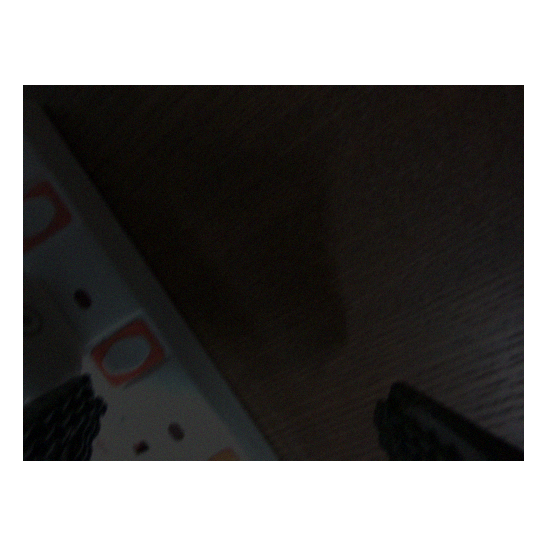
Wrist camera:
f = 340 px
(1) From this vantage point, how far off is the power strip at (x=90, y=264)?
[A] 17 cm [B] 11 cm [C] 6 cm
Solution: [B]
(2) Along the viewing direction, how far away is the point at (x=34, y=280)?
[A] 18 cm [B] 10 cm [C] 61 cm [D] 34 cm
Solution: [B]
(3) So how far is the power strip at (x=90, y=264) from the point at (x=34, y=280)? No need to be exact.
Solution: 2 cm
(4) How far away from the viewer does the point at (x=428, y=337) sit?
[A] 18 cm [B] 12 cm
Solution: [B]
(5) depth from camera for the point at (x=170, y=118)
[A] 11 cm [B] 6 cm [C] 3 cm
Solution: [A]
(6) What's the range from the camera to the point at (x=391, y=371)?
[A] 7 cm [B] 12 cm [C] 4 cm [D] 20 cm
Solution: [B]
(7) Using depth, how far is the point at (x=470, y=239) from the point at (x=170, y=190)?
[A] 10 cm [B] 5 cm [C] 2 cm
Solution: [A]
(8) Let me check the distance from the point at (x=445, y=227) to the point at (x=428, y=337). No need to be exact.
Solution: 4 cm
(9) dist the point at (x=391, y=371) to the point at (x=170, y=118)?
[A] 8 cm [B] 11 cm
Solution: [B]
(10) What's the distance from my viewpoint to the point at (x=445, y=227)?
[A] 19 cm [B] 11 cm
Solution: [B]
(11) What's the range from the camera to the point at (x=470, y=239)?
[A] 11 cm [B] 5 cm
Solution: [A]
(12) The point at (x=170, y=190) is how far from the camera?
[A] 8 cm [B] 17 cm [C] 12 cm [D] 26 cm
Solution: [C]
